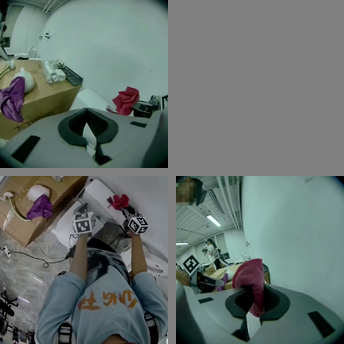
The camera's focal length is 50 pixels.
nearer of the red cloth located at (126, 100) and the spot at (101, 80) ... The red cloth located at (126, 100).
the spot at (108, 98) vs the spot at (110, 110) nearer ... The spot at (110, 110).
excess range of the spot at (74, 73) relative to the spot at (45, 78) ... 171 mm.
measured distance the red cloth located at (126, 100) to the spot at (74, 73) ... 455 mm.
